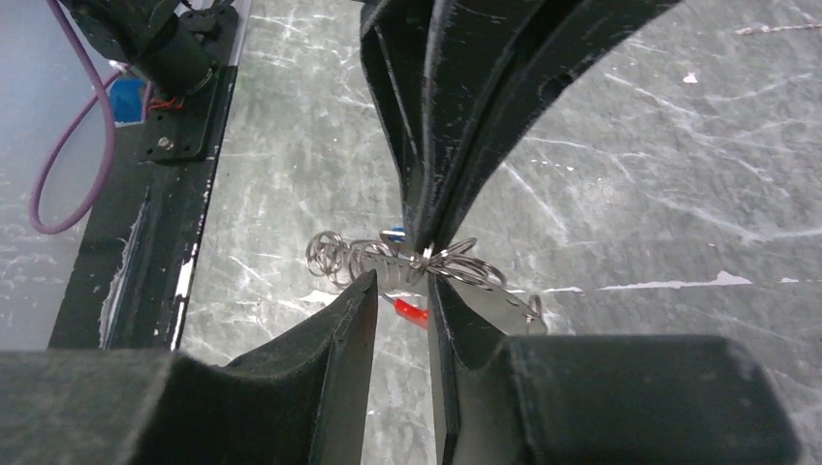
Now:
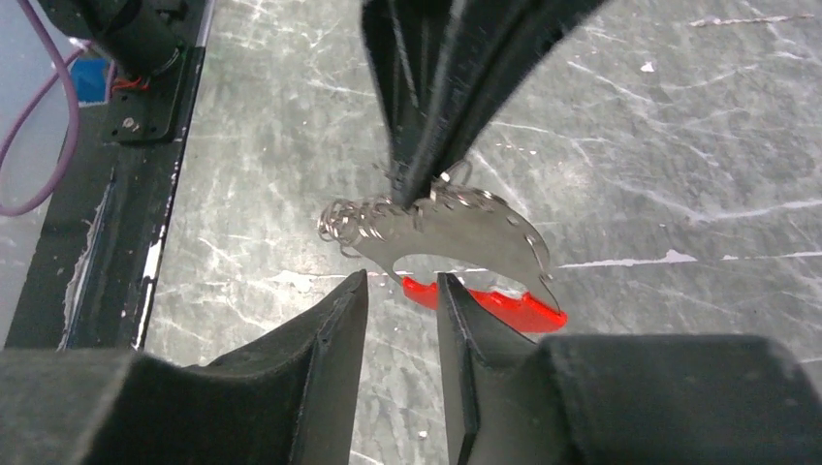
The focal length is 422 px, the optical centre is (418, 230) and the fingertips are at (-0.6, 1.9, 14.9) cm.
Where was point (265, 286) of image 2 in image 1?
[295, 306]
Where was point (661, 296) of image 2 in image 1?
[713, 322]
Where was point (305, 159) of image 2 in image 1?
[336, 176]
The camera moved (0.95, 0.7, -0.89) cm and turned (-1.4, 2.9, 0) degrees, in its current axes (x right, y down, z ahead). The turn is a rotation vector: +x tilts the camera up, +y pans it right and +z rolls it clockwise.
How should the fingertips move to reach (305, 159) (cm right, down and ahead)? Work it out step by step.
In image 1: (336, 176)
Lens distortion: small
With the camera's turn undone = (336, 176) rotated by (1.4, -2.9, 0) degrees = (313, 165)
Disparity in x = 313 - 305 = 8 px, too small to triangulate
Depth ≈ 37.9 cm
Right of the camera = (x - centre x) * depth / focal length = (305 - 418) * 37.9 / 422 = -10.1 cm
Down from the camera = (y - centre y) * depth / focal length = (159 - 230) * 37.9 / 422 = -6.4 cm
From the fingertips = (right, down, depth) - fingertips = (-10.1, -6.4, 37.9) - (-0.6, 1.9, 14.9) = (-9.5, -8.3, 23.0) cm
Is that point where the fingertips would close? no
